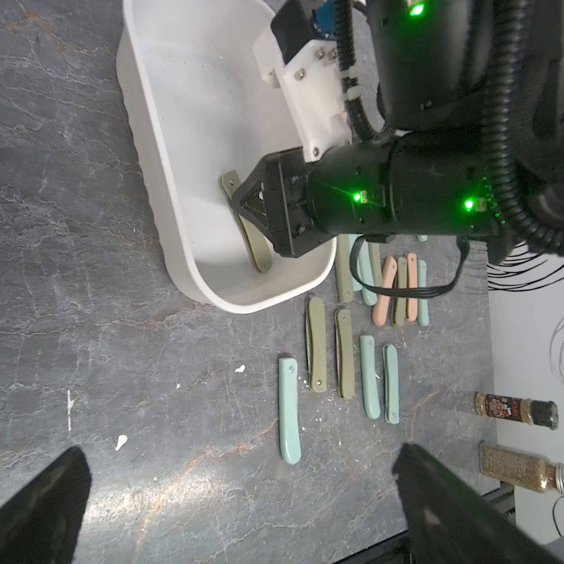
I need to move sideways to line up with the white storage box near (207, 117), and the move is 3.2 centimetres to the left.
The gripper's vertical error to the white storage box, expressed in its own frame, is 7.2 centimetres up.
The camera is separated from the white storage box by 32.1 centimetres.
